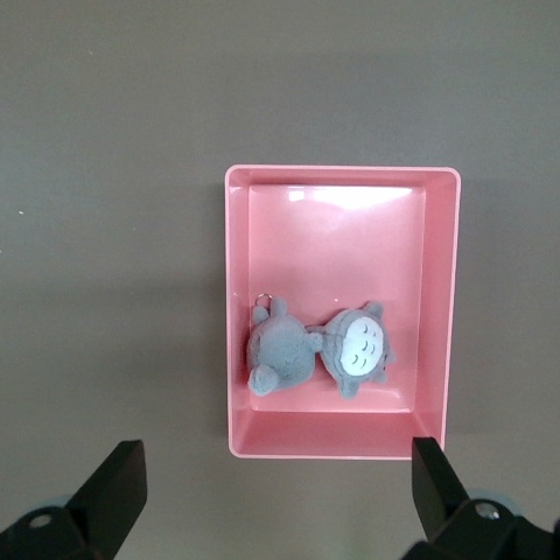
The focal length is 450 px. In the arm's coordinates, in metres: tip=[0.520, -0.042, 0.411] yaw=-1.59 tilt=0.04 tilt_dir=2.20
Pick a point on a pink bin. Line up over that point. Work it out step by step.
Pink bin: at (333, 239)
Going straight down, the gripper lands at: (306, 283)
Error right in the picture ≈ 0.034 m
Error up in the picture ≈ 0.055 m
Picture right, in the arm's axes = (cos(yaw), sin(yaw)) = (cos(-1.59), sin(-1.59)) = (-0.019, -1.000)
Picture up, in the arm's axes = (-sin(yaw), cos(yaw)) = (1.000, -0.019)
Move = error right × picture right + error up × picture up = 0.034 × (-0.019, -1.000) + 0.055 × (1.000, -0.019) = (0.054, -0.035) m
New position = tip + move = (0.520, -0.042) + (0.054, -0.035) = (0.574, -0.077) m
Length of the move = √(0.054² + (-0.035)²) = 0.064 m
Lined up to begin with (within 0.02 m)? 0.064 ≥ 0.02, so no
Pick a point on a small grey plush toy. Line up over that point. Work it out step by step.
Small grey plush toy: at (284, 349)
Going straight down, the gripper lands at: (306, 283)
Error right in the picture ≈ -0.025 m
Error up in the picture ≈ -0.065 m
Picture right, in the arm's axes = (cos(yaw), sin(yaw)) = (cos(-1.59), sin(-1.59)) = (-0.019, -1.000)
Picture up, in the arm's axes = (-sin(yaw), cos(yaw)) = (1.000, -0.019)
Move = error right × picture right + error up × picture up = -0.025 × (-0.019, -1.000) + (-0.065) × (1.000, -0.019) = (-0.065, 0.026) m
New position = tip + move = (0.520, -0.042) + (-0.065, 0.026) = (0.455, -0.016) m
Length of the move = √((-0.065)² + 0.026²) = 0.070 m
Lined up to begin with (within 0.02 m)? 0.070 ≥ 0.02, so no
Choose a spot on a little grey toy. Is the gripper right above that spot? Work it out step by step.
Little grey toy: at (356, 350)
Going straight down, the gripper lands at: (306, 283)
Error right in the picture ≈ 0.058 m
Error up in the picture ≈ -0.068 m
Picture right, in the arm's axes = (cos(yaw), sin(yaw)) = (cos(-1.59), sin(-1.59)) = (-0.019, -1.000)
Picture up, in the arm's axes = (-sin(yaw), cos(yaw)) = (1.000, -0.019)
Move = error right × picture right + error up × picture up = 0.058 × (-0.019, -1.000) + (-0.068) × (1.000, -0.019) = (-0.069, -0.057) m
New position = tip + move = (0.520, -0.042) + (-0.069, -0.057) = (0.451, -0.099) m
Length of the move = √((-0.069)² + (-0.057)²) = 0.089 m
Lined up (within 0.02 m)? 0.089 ≥ 0.02, so no
